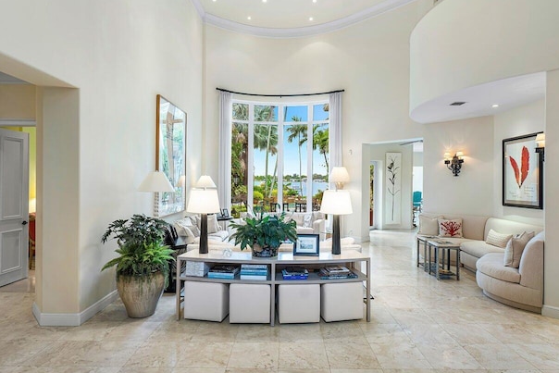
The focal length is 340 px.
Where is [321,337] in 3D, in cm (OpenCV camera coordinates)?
(43, 153, 344)

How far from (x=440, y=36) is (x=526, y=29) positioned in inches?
55.4

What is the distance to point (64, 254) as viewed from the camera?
3.64 meters

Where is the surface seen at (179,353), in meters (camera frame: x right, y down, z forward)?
(-0.92, 1.52, 3.08)

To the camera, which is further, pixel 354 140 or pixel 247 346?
pixel 354 140

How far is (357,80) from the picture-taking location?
9.08 m

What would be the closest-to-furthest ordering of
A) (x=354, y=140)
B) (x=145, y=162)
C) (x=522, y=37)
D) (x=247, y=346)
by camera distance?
1. (x=247, y=346)
2. (x=522, y=37)
3. (x=145, y=162)
4. (x=354, y=140)

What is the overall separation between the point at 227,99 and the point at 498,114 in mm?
6331

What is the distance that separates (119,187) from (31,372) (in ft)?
7.62

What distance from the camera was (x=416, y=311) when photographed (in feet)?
13.8

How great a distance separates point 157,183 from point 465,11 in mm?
4969

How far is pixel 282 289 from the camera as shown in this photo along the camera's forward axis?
3.69 metres

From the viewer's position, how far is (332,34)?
9.42 meters

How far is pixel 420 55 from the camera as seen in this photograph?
602 centimetres

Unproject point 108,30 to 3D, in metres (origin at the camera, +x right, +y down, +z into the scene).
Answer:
(-2.12, -1.94, 4.18)

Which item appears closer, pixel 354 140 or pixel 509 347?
pixel 509 347

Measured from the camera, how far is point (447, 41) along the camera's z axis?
528 centimetres

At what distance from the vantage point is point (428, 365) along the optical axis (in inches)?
116

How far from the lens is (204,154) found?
907 cm

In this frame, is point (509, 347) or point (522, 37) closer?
point (509, 347)

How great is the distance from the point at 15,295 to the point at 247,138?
21.7 feet

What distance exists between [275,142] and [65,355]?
7748 millimetres

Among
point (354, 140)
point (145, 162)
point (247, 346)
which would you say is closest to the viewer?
point (247, 346)
